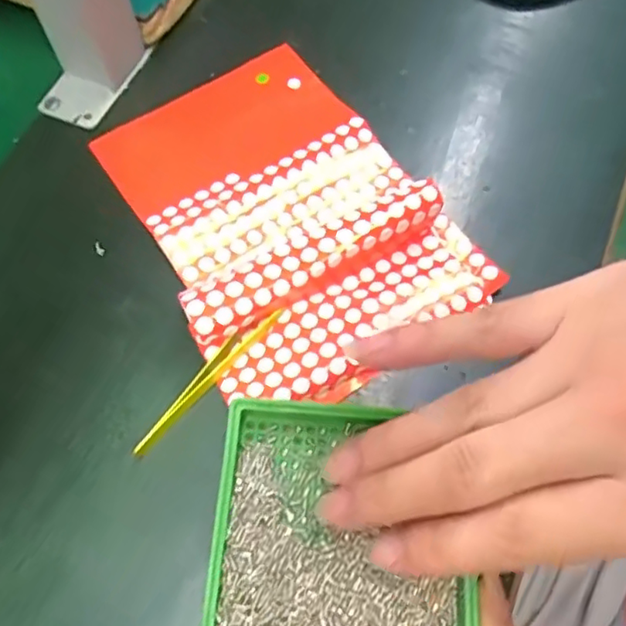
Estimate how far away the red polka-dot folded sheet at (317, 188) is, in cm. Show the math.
Opposite edges: (206, 82), (367, 382)
Actual size parallel to the image plane ≈ 17.9 cm
Size in the image = sqrt((367 - 206)^2 + (382 - 82)^2) = 340 px
Focal length ≈ 610 px
Distance = focal length * actual size / size in the image = 610 * 17.9 / 340 = 32.1 cm
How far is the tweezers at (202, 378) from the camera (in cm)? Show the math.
Opposite edges: (132, 453), (276, 309)
Actual size parallel to the image plane ≈ 9.8 cm
Size in the image = sqrt((276 - 132)^2 + (453 - 309)^2) = 204 px
Distance = focal length * actual size / size in the image = 610 * 9.8 / 204 = 29.3 cm
